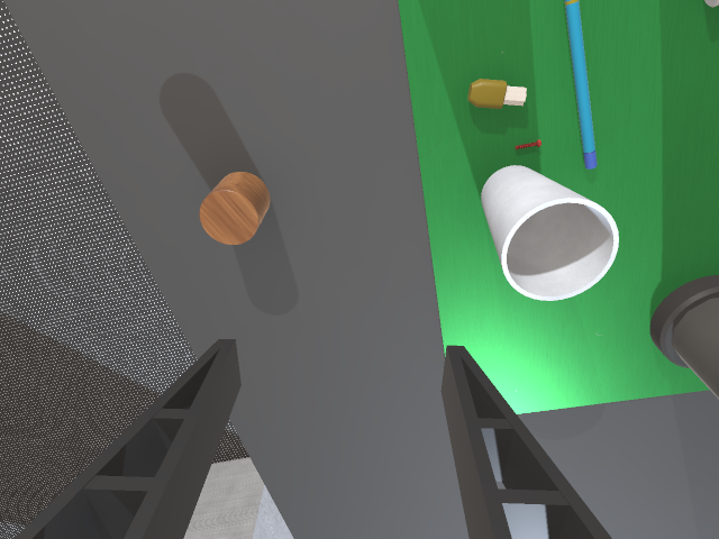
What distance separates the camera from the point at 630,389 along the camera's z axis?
0.461 m

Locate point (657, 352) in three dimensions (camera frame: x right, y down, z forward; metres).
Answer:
(0.284, 0.079, 0.439)

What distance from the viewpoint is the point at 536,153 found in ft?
1.153

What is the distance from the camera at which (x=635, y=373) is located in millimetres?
452

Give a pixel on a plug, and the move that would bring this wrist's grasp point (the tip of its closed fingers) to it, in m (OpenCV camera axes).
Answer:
(495, 93), offset (0.099, -0.147, 0.199)

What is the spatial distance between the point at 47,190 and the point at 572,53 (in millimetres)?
1123

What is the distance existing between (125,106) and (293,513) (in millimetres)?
486

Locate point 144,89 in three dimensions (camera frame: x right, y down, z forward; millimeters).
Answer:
(-157, -131, 335)

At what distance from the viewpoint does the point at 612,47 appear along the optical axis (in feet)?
1.039

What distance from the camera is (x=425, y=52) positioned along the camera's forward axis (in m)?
0.320

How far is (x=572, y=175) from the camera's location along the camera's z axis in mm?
359

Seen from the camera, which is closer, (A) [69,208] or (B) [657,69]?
(B) [657,69]

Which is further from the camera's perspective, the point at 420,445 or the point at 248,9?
the point at 420,445

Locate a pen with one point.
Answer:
(581, 82)

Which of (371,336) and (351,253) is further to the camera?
(371,336)

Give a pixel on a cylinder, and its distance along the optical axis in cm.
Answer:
[235,208], 32.8 cm

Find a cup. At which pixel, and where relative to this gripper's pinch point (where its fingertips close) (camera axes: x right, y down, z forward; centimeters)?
[549, 237], offset (14.4, -4.9, 21.6)

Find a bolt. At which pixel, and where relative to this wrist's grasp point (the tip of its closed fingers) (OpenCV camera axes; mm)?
(529,145), offset (132, -118, 225)

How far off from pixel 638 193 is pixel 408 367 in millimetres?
250

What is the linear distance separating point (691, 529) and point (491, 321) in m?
0.423

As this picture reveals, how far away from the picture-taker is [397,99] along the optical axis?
0.336 m

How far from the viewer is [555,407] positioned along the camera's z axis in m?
0.474
